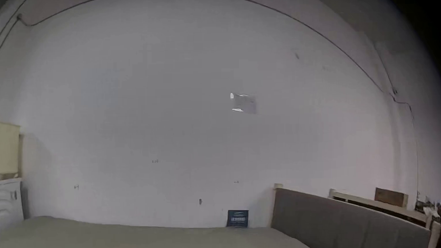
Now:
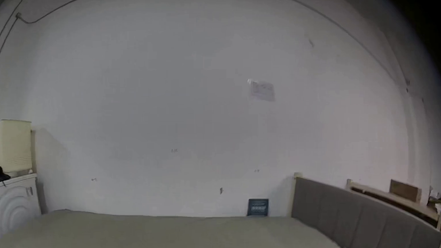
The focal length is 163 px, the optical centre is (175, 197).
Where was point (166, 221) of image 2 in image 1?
[145, 230]
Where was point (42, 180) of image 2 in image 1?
[26, 185]
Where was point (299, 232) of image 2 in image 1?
[278, 242]
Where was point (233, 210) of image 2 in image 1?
[212, 221]
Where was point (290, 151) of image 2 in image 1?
[271, 163]
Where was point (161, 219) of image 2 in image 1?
[139, 228]
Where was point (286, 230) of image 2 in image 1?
[265, 240]
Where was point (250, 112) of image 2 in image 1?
[231, 124]
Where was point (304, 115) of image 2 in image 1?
[285, 127]
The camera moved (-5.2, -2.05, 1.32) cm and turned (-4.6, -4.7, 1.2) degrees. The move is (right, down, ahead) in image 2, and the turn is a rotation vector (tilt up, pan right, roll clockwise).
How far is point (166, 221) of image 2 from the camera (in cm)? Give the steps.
Match in image 1: (145, 230)
Lens distortion: small
With the camera's turn undone = (145, 230) rotated by (4.6, 4.7, -1.2) degrees = (159, 217)
Disparity in x = 159 - 166 = -7 px, too small to triangulate
Estimated depth ≈ 104.6 cm
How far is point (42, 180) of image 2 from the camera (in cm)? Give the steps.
Match in image 1: (26, 185)
Lens distortion: too large to triangulate
Estimated depth ≈ 121.9 cm
